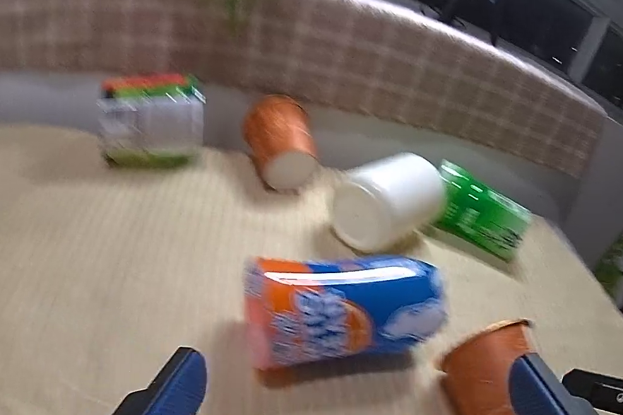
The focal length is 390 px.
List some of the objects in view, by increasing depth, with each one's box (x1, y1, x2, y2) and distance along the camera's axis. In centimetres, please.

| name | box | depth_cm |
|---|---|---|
| blue and orange can | [244, 256, 446, 370] | 20.1 |
| white plastic bottle | [331, 153, 446, 252] | 31.3 |
| orange paper cup | [243, 95, 318, 190] | 36.1 |
| green can | [436, 160, 531, 260] | 40.2 |

